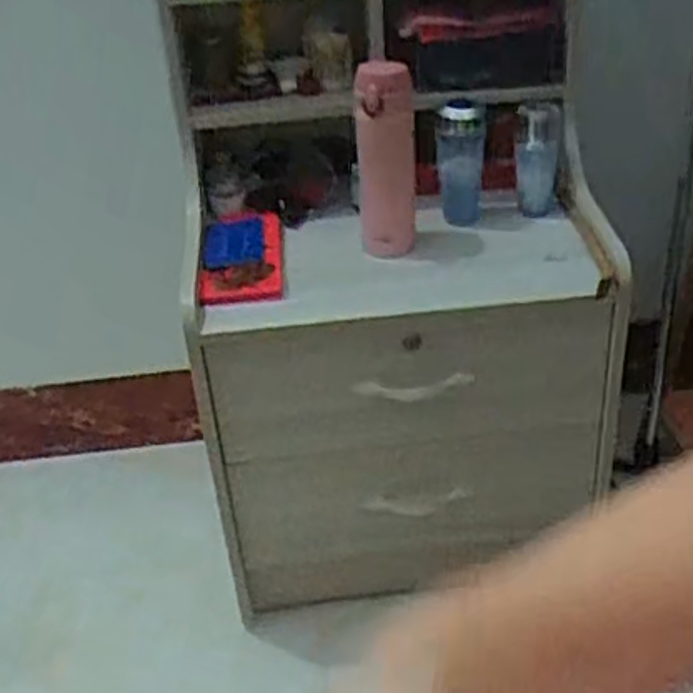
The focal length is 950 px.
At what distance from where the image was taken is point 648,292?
1.361m

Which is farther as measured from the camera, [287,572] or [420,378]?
[287,572]

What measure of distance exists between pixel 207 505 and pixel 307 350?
0.451 metres

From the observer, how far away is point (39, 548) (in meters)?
1.399

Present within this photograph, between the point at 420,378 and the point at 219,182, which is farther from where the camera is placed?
the point at 219,182

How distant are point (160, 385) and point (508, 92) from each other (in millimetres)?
739

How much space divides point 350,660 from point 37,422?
0.683 m

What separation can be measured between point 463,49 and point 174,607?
0.840 metres

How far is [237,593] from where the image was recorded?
1.306 meters

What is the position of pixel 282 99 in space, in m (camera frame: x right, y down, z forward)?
(-0.080, -0.310, 1.178)

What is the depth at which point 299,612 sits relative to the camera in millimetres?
1321

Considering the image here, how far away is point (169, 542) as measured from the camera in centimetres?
138.0

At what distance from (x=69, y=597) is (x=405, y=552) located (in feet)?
1.551

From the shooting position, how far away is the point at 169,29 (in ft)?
3.476

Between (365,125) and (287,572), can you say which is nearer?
(365,125)

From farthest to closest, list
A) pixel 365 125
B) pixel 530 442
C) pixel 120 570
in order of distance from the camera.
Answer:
pixel 120 570, pixel 530 442, pixel 365 125

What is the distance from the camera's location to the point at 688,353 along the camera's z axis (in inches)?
58.53

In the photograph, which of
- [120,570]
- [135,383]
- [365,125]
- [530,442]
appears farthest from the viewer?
[135,383]

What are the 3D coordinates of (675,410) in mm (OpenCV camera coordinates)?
(542, 106, 1550)

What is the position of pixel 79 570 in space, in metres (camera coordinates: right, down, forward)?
(-0.378, 0.317, 1.360)

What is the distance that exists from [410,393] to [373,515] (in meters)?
0.202

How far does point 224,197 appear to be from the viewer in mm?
1209

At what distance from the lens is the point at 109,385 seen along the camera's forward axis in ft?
5.176
